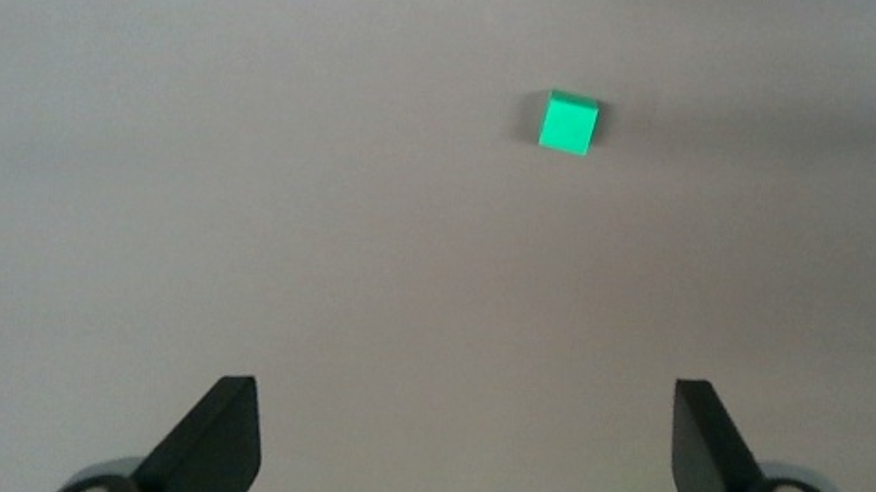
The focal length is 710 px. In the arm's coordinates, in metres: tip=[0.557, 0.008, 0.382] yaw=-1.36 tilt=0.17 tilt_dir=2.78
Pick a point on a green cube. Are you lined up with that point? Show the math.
Green cube: at (570, 117)
Spot straight below the gripper: (543, 130)
Gap right in the image ≈ 0.020 m
Gap up in the image ≈ 0.010 m
Image right, in the arm's axes = (cos(yaw), sin(yaw)) = (cos(-1.36), sin(-1.36)) = (0.209, -0.978)
Image up, in the arm's axes = (-sin(yaw), cos(yaw)) = (0.978, 0.209)
Move = gap right × image right + gap up × image up = 0.020 × (0.209, -0.978) + 0.010 × (0.978, 0.209) = (0.014, -0.017) m
Goal = tip + move = (0.557, 0.008) + (0.014, -0.017) = (0.571, -0.009) m
Distance to move = √(0.014² + (-0.017)²) = 0.022 m
Lined up (within 0.02 m)? 0.022 ≥ 0.02, so no
